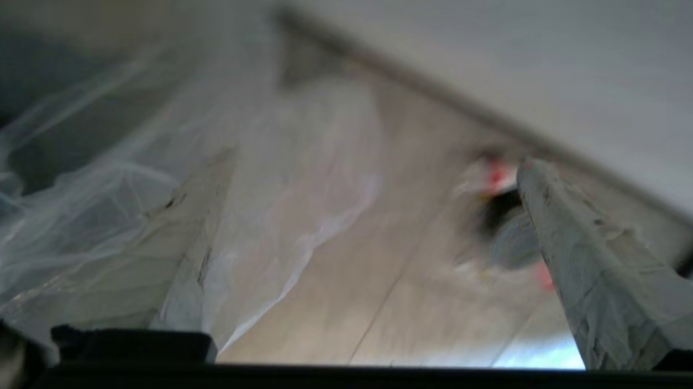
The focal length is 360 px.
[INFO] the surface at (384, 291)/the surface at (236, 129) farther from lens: the surface at (384, 291)
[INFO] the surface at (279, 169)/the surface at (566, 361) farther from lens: the surface at (566, 361)
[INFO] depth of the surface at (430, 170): 659 millimetres
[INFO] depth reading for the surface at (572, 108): 692 millimetres
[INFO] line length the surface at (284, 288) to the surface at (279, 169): 220 millimetres
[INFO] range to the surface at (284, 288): 646 millimetres
